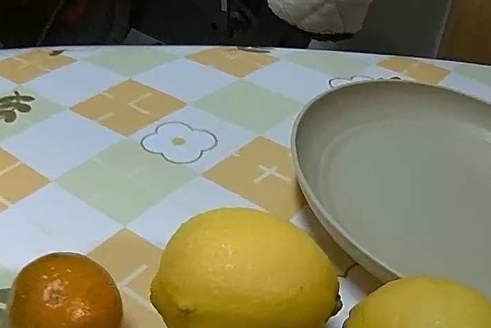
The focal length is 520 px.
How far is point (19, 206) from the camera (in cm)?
25.1
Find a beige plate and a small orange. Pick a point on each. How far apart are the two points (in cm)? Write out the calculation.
Beige plate: at (427, 181), depth: about 28.1 cm
Small orange: at (63, 303), depth: about 16.7 cm
Gap across the image: about 17.9 cm
Depth gap = 28.1 - 16.7 = 11.4 cm
Distance = sqrt(gap across the image^2 + depth gap^2) = sqrt(17.9^2 + 11.4^2) = 21.2 cm
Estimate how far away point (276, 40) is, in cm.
99.0
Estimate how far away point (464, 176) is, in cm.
28.9
